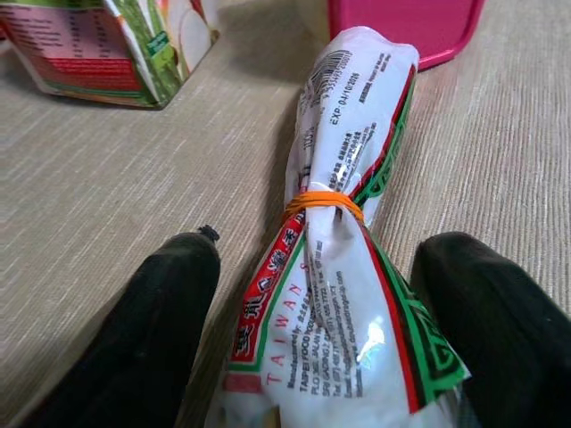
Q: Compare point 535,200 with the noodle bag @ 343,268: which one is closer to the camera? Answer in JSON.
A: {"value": "noodle bag @ 343,268"}
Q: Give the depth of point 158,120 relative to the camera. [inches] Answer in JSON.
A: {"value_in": 6.1}
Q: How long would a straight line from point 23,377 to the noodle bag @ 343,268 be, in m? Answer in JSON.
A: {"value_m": 0.089}
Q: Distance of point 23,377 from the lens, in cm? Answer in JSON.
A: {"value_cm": 9.5}
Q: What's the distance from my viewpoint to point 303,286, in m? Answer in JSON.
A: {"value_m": 0.076}
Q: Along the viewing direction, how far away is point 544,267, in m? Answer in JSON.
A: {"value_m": 0.100}
